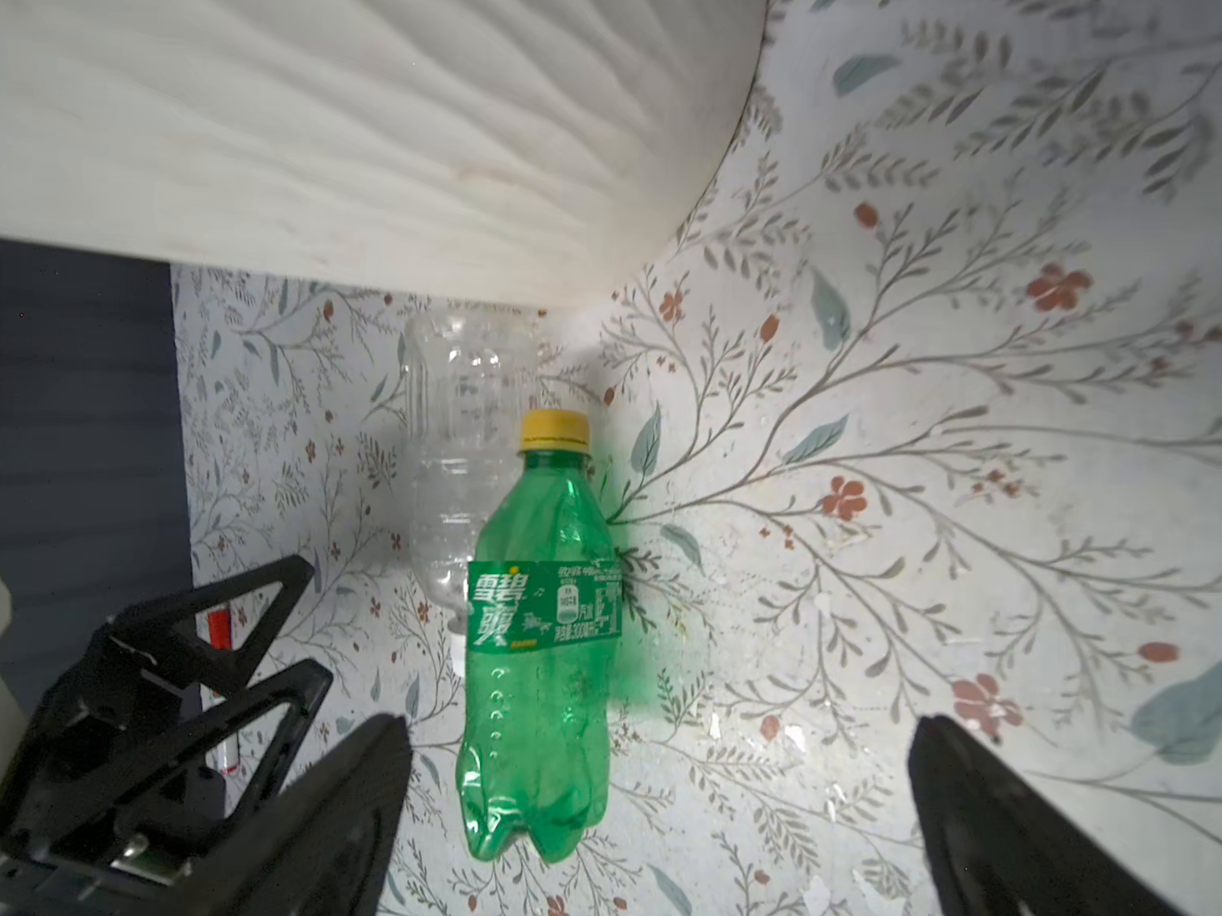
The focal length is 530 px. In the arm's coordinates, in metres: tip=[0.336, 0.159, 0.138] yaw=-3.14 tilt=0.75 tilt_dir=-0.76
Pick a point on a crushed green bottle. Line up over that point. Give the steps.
Crushed green bottle: pixel (543, 569)
Going straight down, the gripper lands at: (840, 592)
Gap right in the image ≈ -0.093 m
Gap up in the image ≈ 0.008 m
Image right, in the arm's axes = (cos(yaw), sin(yaw)) = (cos(-3.14), sin(-3.14)) = (-1.000, -0.002)
Image up, in the arm's axes = (-sin(yaw), cos(yaw)) = (0.002, -1.000)
Move = gap right · image right + gap up · image up = -0.093 · (-1.000, -0.002) + 0.008 · (0.002, -1.000) = (0.093, -0.008) m
Target = tip + move = (0.336, 0.159) + (0.093, -0.008) = (0.429, 0.151) m
Length of the move = √(0.093² + (-0.008)²) = 0.093 m
Lined up already (within 0.02 m)? 0.093 ≥ 0.02, so no
